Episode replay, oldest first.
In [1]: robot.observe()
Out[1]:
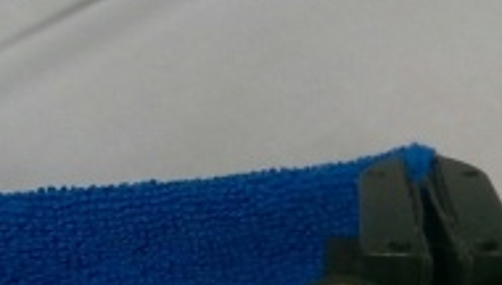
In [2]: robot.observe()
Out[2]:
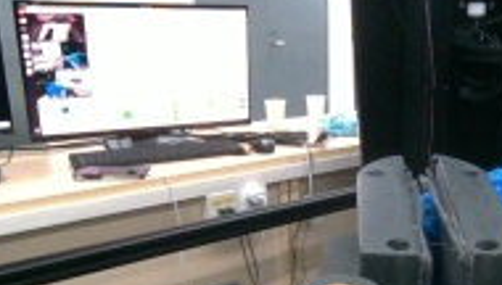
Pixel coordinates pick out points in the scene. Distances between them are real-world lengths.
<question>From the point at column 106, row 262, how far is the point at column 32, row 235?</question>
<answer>They're about 0.304 meters apart.</answer>
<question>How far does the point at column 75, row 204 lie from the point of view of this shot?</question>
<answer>1.278 meters.</answer>
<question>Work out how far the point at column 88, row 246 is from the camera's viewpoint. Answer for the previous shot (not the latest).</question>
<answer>I'd estimate 0.132 meters.</answer>
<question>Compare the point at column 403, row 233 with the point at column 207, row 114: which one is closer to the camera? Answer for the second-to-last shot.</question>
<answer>Going with the point at column 403, row 233.</answer>
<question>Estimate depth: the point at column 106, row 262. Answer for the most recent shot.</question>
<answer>Around 1.019 meters.</answer>
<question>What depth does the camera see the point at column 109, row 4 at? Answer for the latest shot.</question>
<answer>It's 1.643 meters away.</answer>
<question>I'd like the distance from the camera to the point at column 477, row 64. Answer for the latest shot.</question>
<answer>Around 1.332 meters.</answer>
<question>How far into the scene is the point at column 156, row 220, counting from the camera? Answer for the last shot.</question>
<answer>Somewhere near 1.378 meters.</answer>
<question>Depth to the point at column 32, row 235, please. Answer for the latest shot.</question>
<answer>Looks like 1.251 meters.</answer>
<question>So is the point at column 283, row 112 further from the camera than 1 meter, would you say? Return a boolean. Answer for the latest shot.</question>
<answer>True</answer>
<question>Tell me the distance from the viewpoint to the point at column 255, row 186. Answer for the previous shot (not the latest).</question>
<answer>The depth is 0.141 meters.</answer>
